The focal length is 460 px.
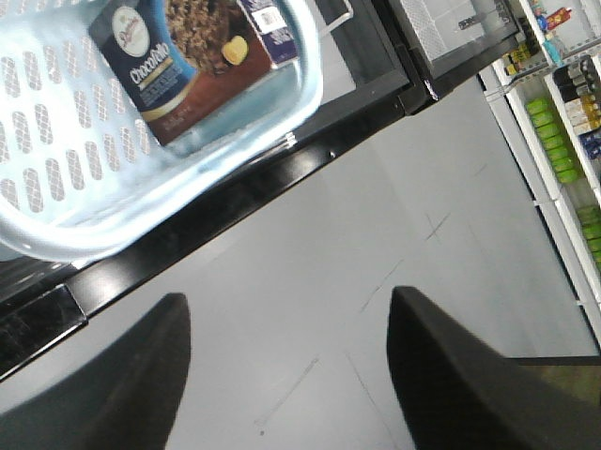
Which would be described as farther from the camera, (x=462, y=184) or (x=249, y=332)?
(x=462, y=184)

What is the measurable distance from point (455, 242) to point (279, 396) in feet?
4.862

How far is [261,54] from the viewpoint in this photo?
330mm

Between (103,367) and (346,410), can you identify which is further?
(346,410)

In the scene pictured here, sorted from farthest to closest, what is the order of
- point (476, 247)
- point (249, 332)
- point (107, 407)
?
1. point (476, 247)
2. point (249, 332)
3. point (107, 407)

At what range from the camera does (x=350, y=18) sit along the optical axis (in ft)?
2.571

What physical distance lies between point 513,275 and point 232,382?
2.243m

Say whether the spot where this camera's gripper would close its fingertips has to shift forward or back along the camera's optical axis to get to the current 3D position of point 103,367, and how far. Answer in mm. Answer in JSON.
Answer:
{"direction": "back", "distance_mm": 40}

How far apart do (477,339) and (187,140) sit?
35.2cm

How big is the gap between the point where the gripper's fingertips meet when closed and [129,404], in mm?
52

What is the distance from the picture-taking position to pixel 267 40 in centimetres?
32.8

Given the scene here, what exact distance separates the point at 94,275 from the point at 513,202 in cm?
338.5

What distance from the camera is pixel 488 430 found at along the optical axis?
6.9 centimetres

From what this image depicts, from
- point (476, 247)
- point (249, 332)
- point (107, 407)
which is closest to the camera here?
point (107, 407)

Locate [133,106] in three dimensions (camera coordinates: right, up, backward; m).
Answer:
(-0.138, 0.087, -0.414)

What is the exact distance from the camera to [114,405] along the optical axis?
0.069 metres

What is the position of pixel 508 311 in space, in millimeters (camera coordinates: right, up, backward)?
(1293, -635, -2760)

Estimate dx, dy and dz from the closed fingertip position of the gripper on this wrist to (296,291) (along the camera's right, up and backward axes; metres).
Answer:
(0.024, -0.274, -1.500)

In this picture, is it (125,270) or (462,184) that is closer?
(125,270)

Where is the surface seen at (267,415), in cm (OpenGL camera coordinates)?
(-6.7, -63.8, -140.6)

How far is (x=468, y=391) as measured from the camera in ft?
0.250

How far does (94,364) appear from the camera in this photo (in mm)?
82

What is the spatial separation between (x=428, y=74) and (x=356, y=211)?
114.2cm

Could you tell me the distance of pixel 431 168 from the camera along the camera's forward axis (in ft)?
8.420

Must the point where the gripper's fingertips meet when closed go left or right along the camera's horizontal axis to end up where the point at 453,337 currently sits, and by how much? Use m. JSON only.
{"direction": "right", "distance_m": 0.032}

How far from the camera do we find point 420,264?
7.296 ft

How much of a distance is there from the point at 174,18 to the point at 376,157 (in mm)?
1920
